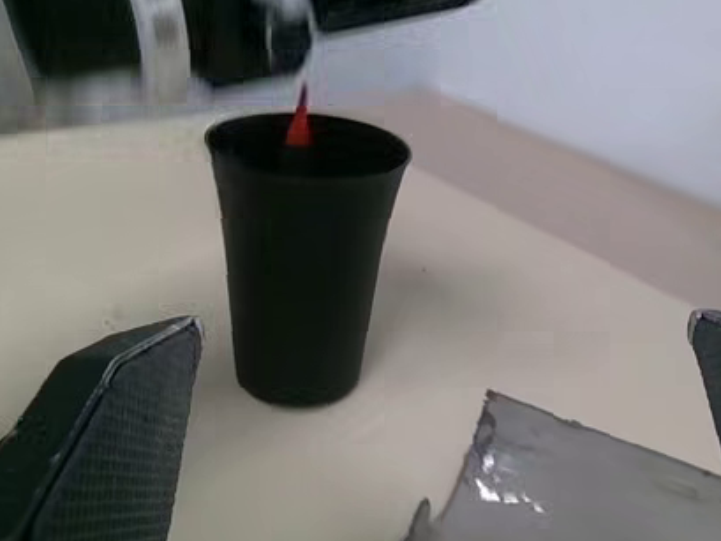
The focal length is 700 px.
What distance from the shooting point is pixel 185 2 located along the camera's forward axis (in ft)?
0.586

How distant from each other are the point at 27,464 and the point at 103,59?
13.3 centimetres

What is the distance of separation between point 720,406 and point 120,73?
0.152 metres

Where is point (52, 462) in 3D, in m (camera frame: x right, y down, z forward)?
(-0.027, 0.017, 0.061)

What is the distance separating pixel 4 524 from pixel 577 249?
476 mm

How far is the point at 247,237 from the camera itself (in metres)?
0.268

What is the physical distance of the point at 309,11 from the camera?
197 millimetres

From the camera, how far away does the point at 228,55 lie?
0.192 meters

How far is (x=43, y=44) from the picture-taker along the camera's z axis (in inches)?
6.49

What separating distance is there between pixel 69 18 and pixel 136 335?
0.108 m

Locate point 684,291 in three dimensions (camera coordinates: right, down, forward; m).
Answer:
(0.215, 0.014, 0.455)

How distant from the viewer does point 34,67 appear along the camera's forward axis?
0.546 feet

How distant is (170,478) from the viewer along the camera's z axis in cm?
8.8

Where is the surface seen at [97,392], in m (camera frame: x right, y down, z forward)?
(-0.026, 0.012, 0.070)

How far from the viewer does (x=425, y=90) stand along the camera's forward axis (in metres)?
0.795

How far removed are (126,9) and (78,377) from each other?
0.121 m

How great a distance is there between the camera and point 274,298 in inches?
11.16
